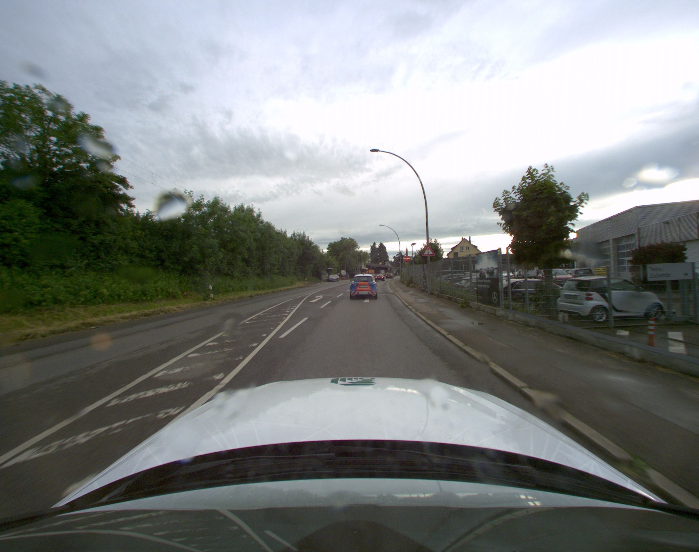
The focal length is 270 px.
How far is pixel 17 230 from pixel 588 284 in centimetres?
1888

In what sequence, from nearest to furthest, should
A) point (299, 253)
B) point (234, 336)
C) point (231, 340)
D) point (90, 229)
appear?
point (231, 340) < point (234, 336) < point (90, 229) < point (299, 253)

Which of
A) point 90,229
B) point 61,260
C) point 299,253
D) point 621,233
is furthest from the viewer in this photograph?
point 299,253

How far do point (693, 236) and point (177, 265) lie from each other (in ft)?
110

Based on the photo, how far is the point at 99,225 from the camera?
12961mm

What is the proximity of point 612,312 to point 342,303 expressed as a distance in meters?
10.5

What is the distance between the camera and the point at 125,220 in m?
15.4

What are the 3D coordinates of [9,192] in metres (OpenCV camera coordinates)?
(-12.44, -3.01, 9.91)

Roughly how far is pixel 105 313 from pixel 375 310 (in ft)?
34.5

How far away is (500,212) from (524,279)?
11.8ft

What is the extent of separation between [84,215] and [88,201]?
2.55 ft

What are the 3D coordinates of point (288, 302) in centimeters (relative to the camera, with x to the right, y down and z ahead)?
(-337, 144, 1489)

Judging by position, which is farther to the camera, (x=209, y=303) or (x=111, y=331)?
(x=209, y=303)

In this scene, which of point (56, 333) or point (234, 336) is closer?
point (234, 336)

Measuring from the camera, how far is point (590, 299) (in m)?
9.34

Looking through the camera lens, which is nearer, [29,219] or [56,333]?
[56,333]

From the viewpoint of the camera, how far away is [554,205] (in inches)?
366

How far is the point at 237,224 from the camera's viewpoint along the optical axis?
22.8 metres

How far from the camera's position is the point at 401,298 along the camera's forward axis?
51.2ft

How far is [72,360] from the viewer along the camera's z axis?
516cm

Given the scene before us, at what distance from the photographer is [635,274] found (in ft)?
27.5

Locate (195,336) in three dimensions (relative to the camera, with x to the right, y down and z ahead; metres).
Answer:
(-3.93, 1.53, 6.93)

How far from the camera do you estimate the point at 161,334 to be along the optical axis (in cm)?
756
